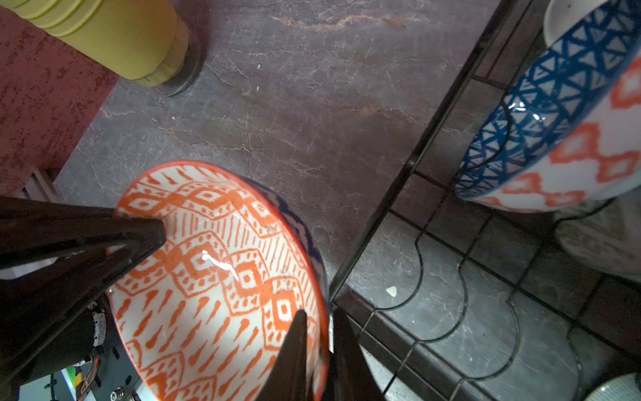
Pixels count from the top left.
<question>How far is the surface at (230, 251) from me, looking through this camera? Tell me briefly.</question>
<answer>The surface at (230, 251) is at a depth of 14.1 centimetres.</answer>
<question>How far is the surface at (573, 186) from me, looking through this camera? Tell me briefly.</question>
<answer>The surface at (573, 186) is at a depth of 10.3 centimetres.</answer>
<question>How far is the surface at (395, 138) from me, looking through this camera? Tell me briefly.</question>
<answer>The surface at (395, 138) is at a depth of 22.5 centimetres.</answer>
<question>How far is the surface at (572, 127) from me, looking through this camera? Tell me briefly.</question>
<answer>The surface at (572, 127) is at a depth of 9.0 centimetres.</answer>
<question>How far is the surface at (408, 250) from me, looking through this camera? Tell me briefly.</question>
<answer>The surface at (408, 250) is at a depth of 20.5 centimetres.</answer>
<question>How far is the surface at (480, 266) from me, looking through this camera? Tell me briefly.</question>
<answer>The surface at (480, 266) is at a depth of 17.1 centimetres.</answer>
